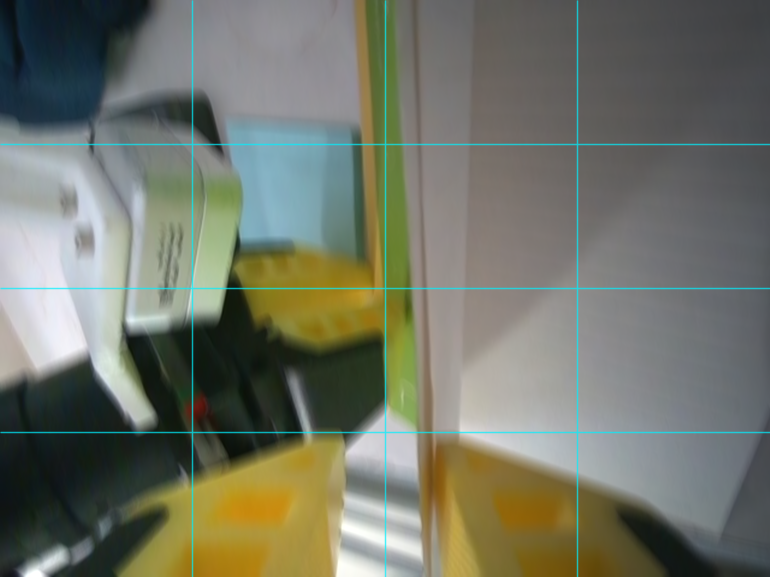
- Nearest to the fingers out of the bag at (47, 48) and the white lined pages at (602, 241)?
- The white lined pages.
